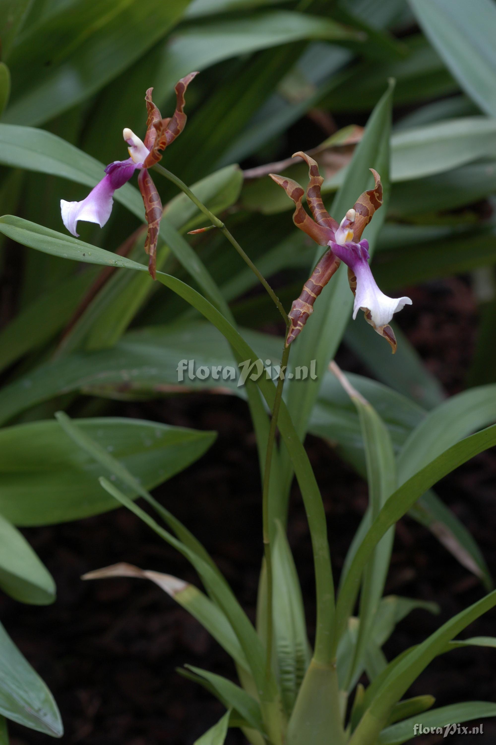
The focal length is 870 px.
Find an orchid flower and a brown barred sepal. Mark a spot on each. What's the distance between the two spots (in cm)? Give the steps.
Orchid flower: at (126, 171), depth ≈ 44.8 cm
Brown barred sepal: at (151, 216), depth ≈ 44.8 cm
Offset in the image plane ≈ 2.7 cm
Depth offset = 44.8 - 44.8 = 0.0 cm
Distance = √(offset in the image plane² + depth offset²) = √(2.7² + 0.0²) = 2.7 cm
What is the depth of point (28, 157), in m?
0.591
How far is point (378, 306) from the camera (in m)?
0.417
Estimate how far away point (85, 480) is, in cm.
67.1
